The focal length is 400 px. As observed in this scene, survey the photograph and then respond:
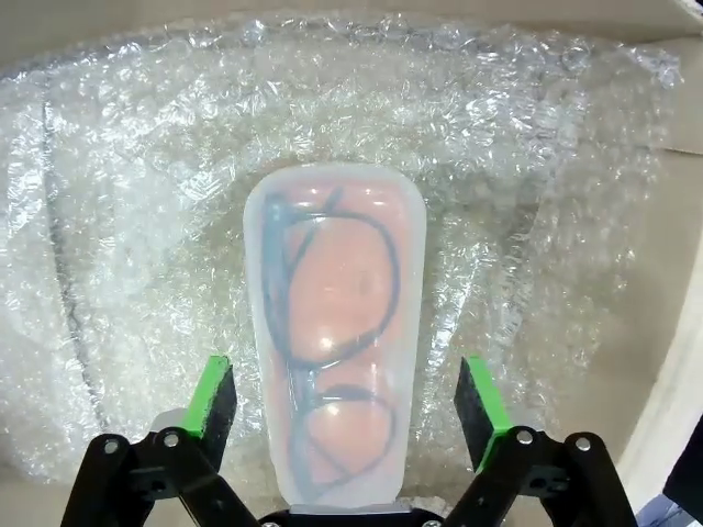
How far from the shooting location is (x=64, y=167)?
0.412ft

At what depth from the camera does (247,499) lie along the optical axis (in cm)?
19.2

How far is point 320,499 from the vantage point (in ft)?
0.564

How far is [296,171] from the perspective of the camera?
12.6 centimetres

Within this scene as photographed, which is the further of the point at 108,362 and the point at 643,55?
the point at 108,362

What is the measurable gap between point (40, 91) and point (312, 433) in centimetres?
18.4

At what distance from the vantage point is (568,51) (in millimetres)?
107

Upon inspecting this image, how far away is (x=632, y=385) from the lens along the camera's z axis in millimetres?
106

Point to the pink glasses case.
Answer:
(335, 331)

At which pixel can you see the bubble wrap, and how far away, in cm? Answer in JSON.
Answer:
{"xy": [527, 165], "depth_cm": 13.1}

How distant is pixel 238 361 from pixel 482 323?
0.341 ft

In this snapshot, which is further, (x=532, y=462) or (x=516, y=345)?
(x=516, y=345)

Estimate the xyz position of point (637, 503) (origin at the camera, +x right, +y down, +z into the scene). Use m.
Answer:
(0.148, 0.120, 0.142)

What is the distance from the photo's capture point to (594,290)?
0.119 m

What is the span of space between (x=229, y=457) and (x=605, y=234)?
19.5cm

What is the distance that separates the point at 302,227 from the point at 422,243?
0.135 feet

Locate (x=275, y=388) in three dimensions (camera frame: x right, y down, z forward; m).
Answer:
(-0.031, 0.046, 0.151)

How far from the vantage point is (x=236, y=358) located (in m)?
0.164
